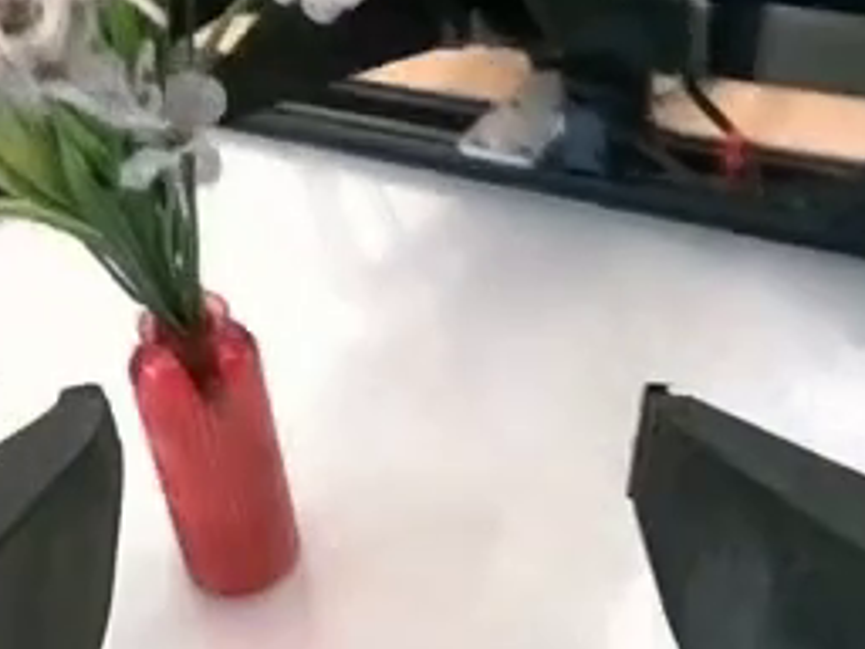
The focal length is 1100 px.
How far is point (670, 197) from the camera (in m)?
0.624
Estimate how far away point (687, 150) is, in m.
0.648
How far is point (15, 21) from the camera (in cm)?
23.9
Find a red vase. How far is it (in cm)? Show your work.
Location: (217, 451)
Opposite edges: (155, 466), (276, 435)
Size in pixels = sqrt((276 - 155)**2 + (466 - 435)**2) = 125 px
Real size ~ 4.9 cm
Distance from the camera = focal length * real size / size in pixels = 1100 * 4.9 / 125 = 43.1 cm
